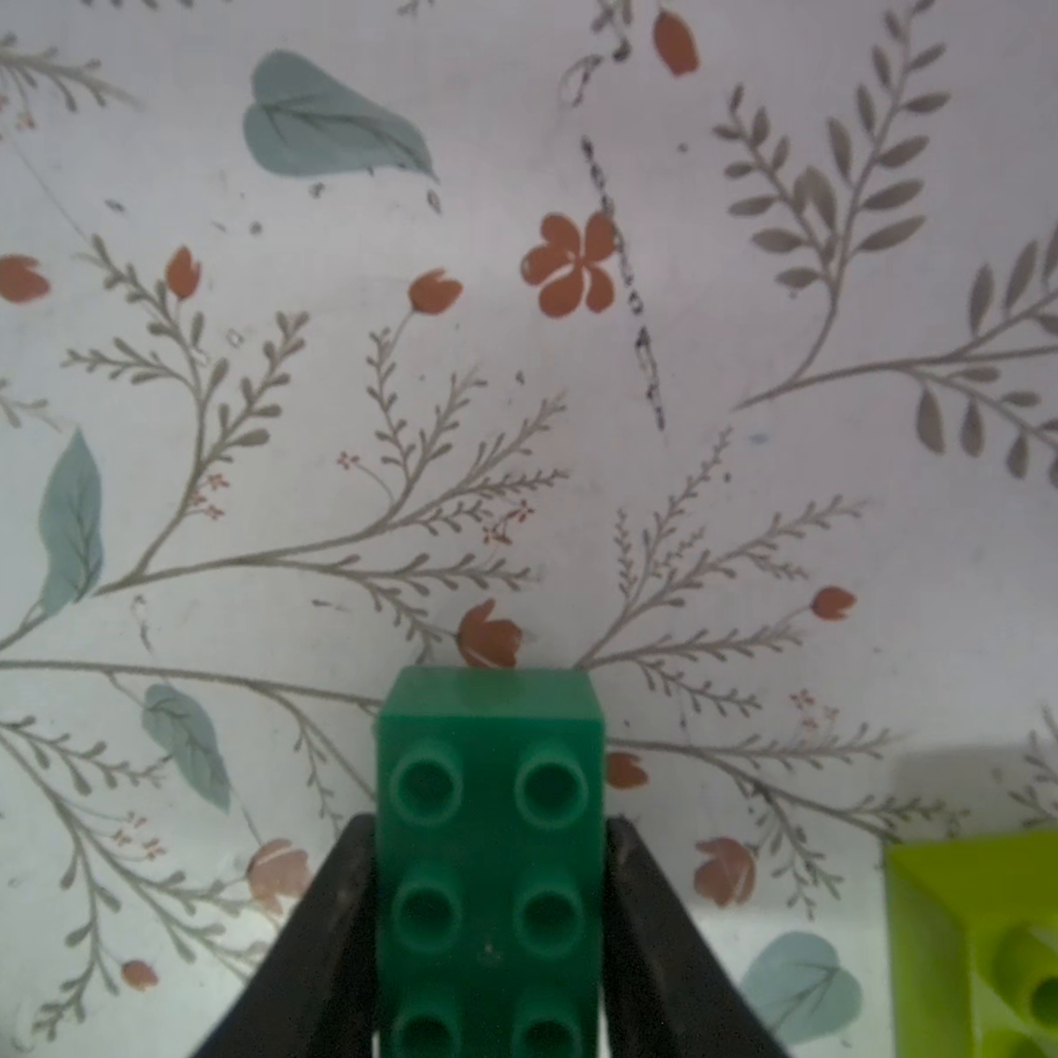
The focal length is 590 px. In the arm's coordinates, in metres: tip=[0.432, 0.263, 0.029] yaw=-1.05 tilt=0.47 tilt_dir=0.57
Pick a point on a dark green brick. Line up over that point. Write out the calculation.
Dark green brick: pixel (491, 733)
Spot straight below the gripper: (495, 855)
Gap right in the image ≈ 0.000 m
Gap up in the image ≈ 0.023 m
Image right, in the arm's axes = (cos(yaw), sin(yaw)) = (cos(-1.05), sin(-1.05)) = (0.498, -0.867)
Image up, in the arm's axes = (-sin(yaw), cos(yaw)) = (0.867, 0.498)
Move = gap right · image right + gap up · image up = 0.000 · (0.498, -0.867) + 0.023 · (0.867, 0.498) = (0.020, 0.011) m
New position = tip + move = (0.432, 0.263) + (0.020, 0.011) = (0.452, 0.274) m
Length of the move = √(0.020² + 0.011²) = 0.023 m
Already lined up (within 0.02 m)? 0.023 ≥ 0.02, so no
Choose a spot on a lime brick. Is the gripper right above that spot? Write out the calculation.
Lime brick: pixel (1042, 954)
Spot straight below the gripper: (495, 855)
Gap right in the image ≈ 0.076 m
Gap up in the image ≈ -0.006 m
Image right, in the arm's axes = (cos(yaw), sin(yaw)) = (cos(-1.05), sin(-1.05)) = (0.498, -0.867)
Image up, in the arm's axes = (-sin(yaw), cos(yaw)) = (0.867, 0.498)
Move = gap right · image right + gap up · image up = 0.076 · (0.498, -0.867) + (-0.006) · (0.867, 0.498) = (0.033, -0.069) m
New position = tip + move = (0.432, 0.263) + (0.033, -0.069) = (0.465, 0.194) m
Length of the move = √(0.033² + (-0.069)²) = 0.076 m
Lined up (within 0.02 m)? 0.076 ≥ 0.02, so no
